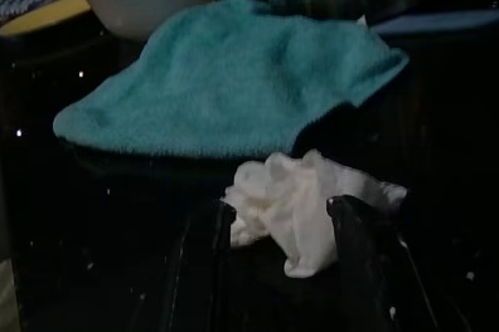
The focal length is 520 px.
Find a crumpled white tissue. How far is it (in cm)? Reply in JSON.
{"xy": [300, 203], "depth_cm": 16.5}
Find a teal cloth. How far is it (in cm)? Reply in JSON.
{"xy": [231, 76], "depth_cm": 28.2}
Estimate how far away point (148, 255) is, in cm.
19.4
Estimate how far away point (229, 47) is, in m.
0.315
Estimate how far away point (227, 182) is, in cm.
22.4
